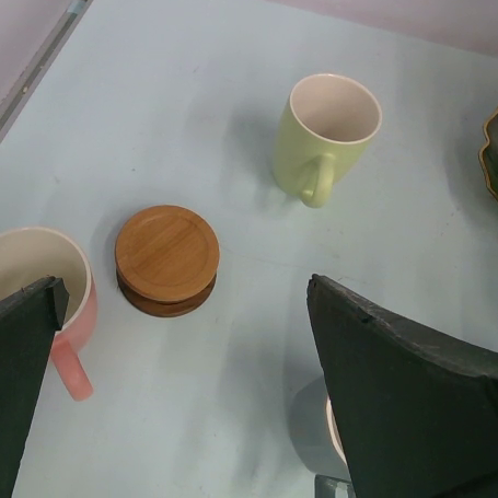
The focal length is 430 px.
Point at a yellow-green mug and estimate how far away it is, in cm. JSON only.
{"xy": [331, 119], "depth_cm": 41.3}
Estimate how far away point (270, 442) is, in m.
0.332
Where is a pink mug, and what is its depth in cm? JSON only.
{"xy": [20, 256], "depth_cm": 30.4}
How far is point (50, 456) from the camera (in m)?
0.318
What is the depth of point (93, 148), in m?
0.454
